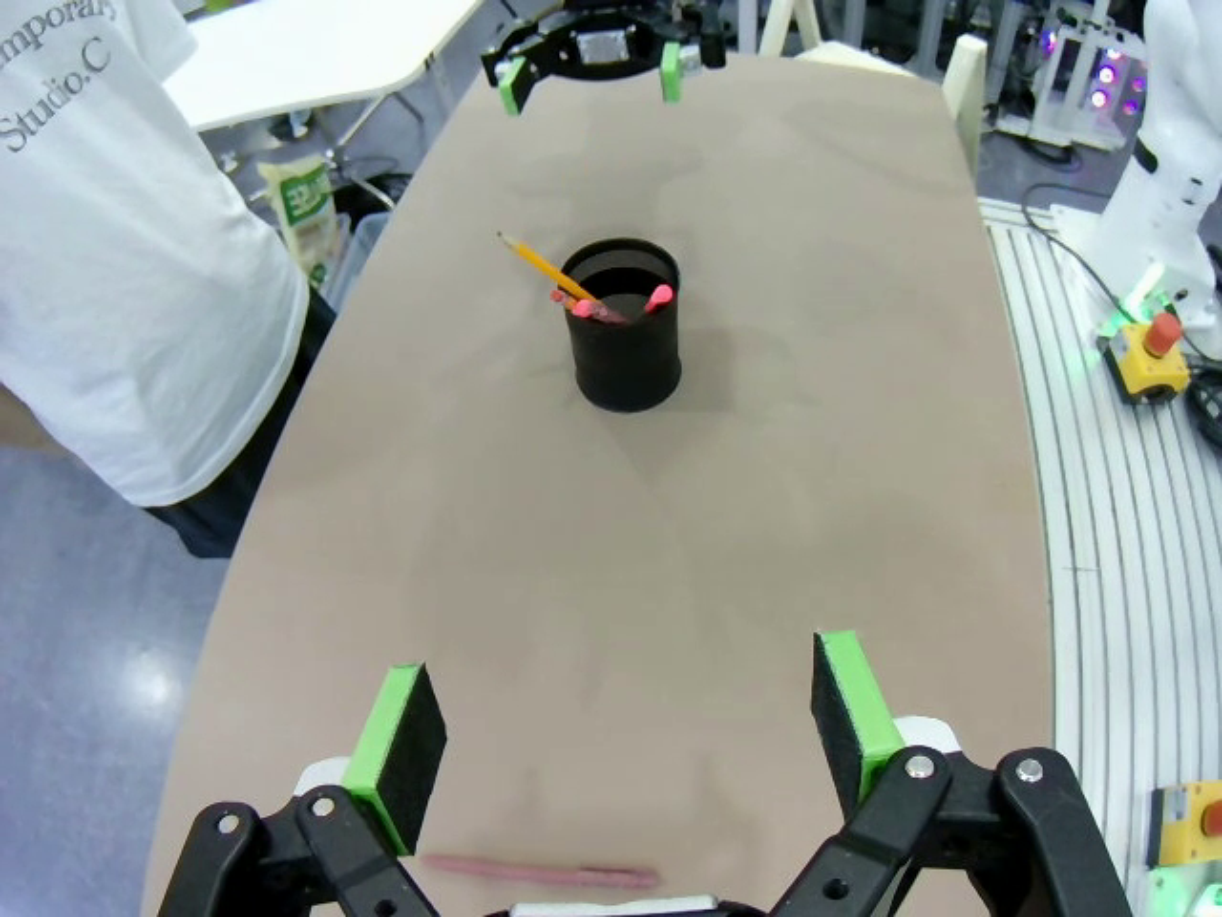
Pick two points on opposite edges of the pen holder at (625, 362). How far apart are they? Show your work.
Physical span ≈ 12.6 cm
Opposite edges: (619, 239), (623, 411)
Span in pixels = √((623 - 619)² + (411 - 239)²) = 172 px
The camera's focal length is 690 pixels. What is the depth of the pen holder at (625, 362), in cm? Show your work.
Depth = focal length × physical span / span in pixels = 690 × 12.6 / 172 = 50.5 cm
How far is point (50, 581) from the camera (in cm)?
154.6
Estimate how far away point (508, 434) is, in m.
0.520
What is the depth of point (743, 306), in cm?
56.2
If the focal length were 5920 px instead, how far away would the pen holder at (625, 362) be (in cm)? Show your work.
Depth = focal length × physical span / span in pixels = 5920 × 12.6 / 172 = 433.7 cm
